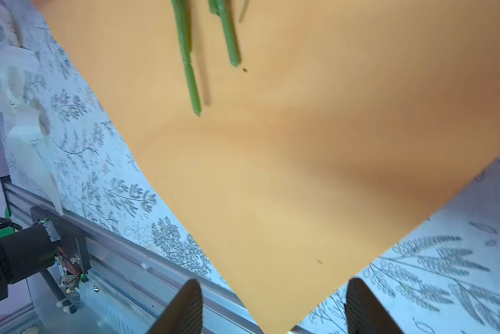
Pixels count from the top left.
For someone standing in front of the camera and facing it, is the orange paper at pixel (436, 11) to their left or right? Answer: left
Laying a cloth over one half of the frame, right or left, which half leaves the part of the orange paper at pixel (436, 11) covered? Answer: right
